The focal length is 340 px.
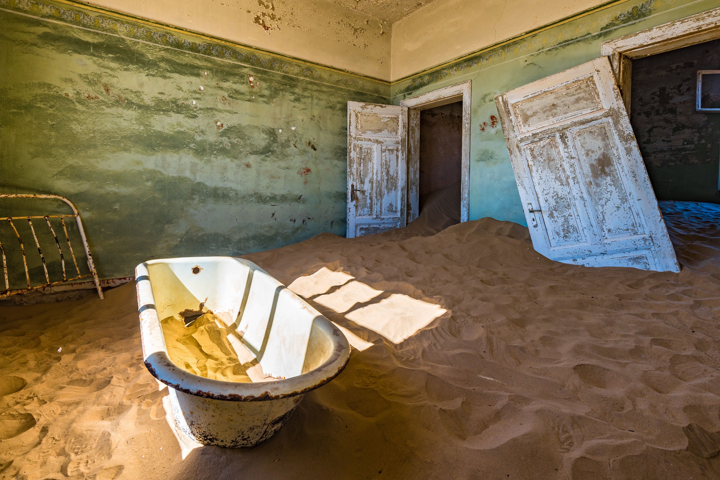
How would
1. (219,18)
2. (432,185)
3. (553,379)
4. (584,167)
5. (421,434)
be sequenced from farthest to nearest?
(432,185)
(219,18)
(584,167)
(553,379)
(421,434)

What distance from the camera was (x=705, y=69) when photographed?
6.66 metres

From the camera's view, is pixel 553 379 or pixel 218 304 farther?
pixel 218 304

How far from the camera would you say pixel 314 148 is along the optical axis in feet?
17.0

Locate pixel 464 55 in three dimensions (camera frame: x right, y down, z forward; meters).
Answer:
(1.47, -2.60, 4.79)

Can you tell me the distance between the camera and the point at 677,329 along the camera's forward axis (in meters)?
2.11

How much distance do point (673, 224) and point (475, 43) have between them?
3679mm

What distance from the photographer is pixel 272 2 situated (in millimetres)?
4656

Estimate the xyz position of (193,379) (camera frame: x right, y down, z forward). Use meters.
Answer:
(-0.52, 0.44, 1.06)

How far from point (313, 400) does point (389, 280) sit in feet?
6.31

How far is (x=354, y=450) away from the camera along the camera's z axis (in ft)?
4.17

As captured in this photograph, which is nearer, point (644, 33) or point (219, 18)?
point (644, 33)

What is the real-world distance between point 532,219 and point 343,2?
426cm

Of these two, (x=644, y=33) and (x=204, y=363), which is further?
(x=644, y=33)

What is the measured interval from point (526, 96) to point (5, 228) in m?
5.38

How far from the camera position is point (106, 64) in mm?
3654

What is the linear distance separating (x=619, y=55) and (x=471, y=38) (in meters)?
1.89

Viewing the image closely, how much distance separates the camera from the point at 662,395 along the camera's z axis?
1.50 m

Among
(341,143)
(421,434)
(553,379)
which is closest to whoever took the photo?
(421,434)

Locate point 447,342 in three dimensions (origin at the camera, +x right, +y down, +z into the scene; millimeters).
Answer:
(554, 649, 2146)

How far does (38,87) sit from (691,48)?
10672 mm

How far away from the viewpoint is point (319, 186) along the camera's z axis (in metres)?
5.29

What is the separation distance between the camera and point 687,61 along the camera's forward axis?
6.77 m
